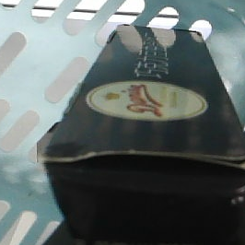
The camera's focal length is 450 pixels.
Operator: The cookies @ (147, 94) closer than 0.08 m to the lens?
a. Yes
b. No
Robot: b.
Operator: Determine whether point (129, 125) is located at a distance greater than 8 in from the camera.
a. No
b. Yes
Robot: a.
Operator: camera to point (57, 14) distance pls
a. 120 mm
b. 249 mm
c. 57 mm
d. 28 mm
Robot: b.
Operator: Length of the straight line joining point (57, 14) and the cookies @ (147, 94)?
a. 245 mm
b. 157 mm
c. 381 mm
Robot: b.
